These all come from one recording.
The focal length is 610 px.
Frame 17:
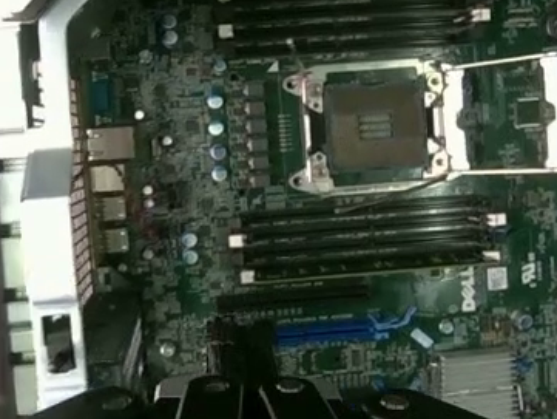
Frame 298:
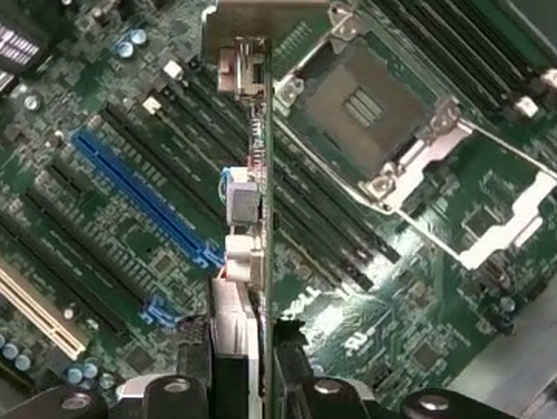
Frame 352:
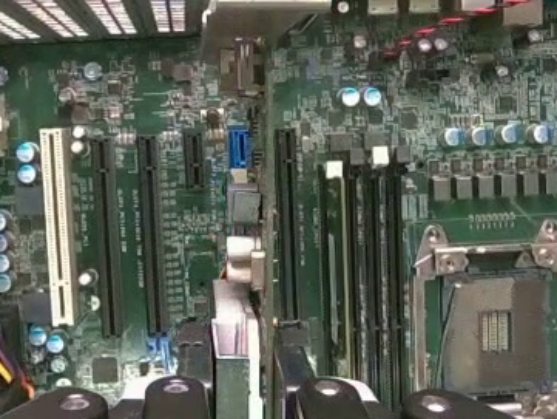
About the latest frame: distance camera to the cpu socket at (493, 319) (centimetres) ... 29.9
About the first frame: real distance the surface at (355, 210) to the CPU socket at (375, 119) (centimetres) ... 5.4
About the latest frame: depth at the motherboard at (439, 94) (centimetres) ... 28.3
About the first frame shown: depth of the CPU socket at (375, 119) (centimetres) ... 35.6
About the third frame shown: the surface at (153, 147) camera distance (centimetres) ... 25.9
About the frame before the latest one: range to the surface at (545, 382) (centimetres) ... 38.0
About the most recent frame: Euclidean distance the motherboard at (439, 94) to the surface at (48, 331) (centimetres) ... 20.6
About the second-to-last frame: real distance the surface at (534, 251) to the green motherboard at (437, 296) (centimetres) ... 5.9
